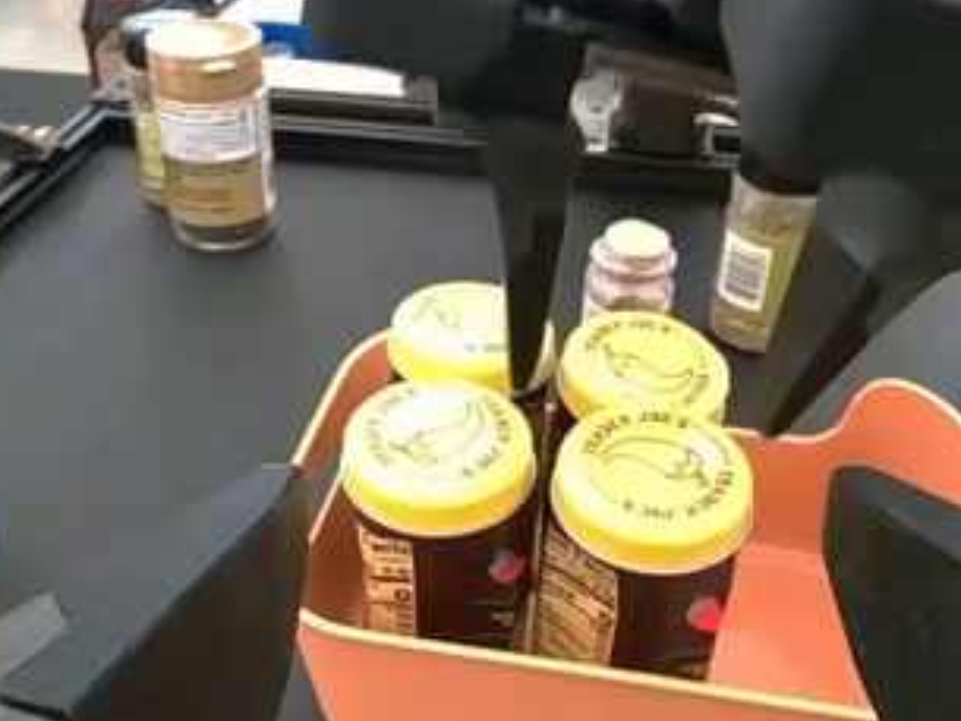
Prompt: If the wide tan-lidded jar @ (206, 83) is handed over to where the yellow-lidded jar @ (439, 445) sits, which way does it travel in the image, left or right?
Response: right

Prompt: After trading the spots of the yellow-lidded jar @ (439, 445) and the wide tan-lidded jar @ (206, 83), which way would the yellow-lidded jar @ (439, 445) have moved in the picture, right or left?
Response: left

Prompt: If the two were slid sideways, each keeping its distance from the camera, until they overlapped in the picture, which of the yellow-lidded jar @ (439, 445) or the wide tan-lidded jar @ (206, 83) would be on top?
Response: the yellow-lidded jar

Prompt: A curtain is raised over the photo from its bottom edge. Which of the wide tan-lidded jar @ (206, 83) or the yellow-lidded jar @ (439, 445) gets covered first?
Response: the yellow-lidded jar

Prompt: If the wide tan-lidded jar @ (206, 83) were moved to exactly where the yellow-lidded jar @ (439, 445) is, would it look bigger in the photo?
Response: yes

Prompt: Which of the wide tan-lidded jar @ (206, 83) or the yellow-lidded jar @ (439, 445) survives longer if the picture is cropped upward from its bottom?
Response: the wide tan-lidded jar

